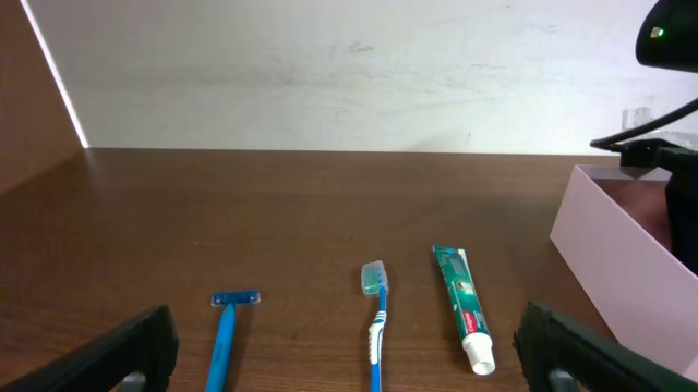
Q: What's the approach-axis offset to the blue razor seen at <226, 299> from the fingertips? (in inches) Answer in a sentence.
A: Along the tool axis, the blue razor seen at <226, 299> sits beyond the tool tip by 7.1 inches.
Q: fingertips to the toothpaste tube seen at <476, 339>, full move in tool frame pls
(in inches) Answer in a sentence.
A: It's 3.8 inches to the right, 5.6 inches down and 4.8 inches forward in the gripper's frame.
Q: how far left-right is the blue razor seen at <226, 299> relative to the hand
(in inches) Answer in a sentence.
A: Taken left-right from the claw, the blue razor seen at <226, 299> is located 4.5 inches to the left.
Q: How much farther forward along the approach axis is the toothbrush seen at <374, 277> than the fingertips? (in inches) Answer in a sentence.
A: In the gripper's forward direction, the gap from the tips to the toothbrush seen at <374, 277> measures 7.9 inches.
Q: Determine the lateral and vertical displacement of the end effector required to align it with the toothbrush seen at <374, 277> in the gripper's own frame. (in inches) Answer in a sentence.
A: The gripper should go 0.9 inches to the right and 5.8 inches down.
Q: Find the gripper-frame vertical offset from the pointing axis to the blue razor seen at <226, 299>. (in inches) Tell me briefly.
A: Shift 6.2 inches down.
